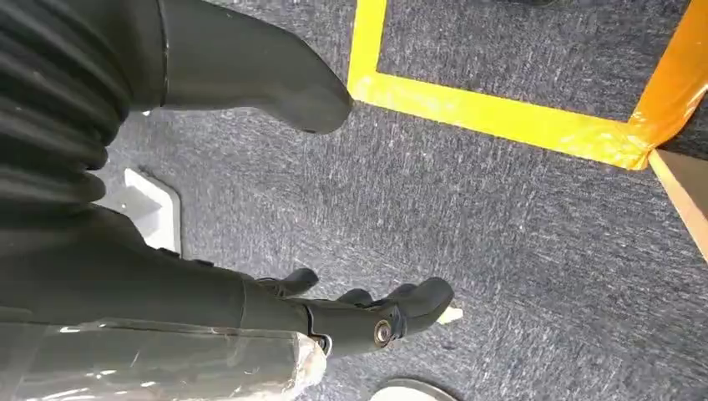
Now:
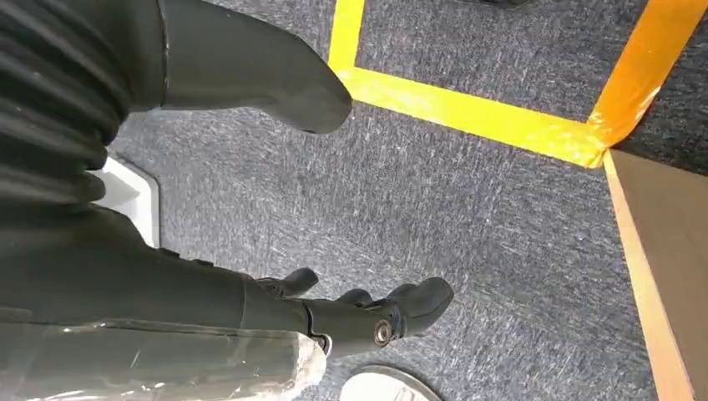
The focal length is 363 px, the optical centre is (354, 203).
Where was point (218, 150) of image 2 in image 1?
[238, 161]
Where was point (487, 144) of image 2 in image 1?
[518, 147]
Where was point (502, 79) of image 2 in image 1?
[533, 80]
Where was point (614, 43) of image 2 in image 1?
[659, 37]
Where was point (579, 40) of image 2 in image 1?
[619, 35]
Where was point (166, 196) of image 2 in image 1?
[187, 209]
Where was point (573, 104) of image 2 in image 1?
[613, 102]
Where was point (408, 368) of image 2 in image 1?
[438, 382]
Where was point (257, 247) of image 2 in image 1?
[279, 258]
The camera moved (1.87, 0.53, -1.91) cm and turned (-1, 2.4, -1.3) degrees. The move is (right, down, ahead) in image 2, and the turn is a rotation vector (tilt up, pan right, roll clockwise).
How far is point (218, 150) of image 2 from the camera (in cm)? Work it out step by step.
In image 1: (238, 161)
Lens distortion: small
With the camera's turn undone = (238, 161) rotated by (1, -2.4, 1.3) degrees = (222, 151)
Parallax in x = 222 − 218 = 4 px, too small to triangulate
Estimated depth ≈ 94.0 cm
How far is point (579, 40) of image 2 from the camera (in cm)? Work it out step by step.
In image 1: (619, 35)
Lens distortion: small
With the camera's turn undone = (619, 35) rotated by (1, -2.4, 1.3) degrees = (602, 38)
Parallax in x = 602 − 579 = 23 px
Pixels from centre = 602 − 354 = 248 px
Depth = (focal length × move right − pixels from centre × move ahead) / parallax = (363 × 1.87 − 248 × (-1.91)) / 23 = (678.81 − (-473.68)) / 23 = 1152.49 / 23 = 50.1 cm
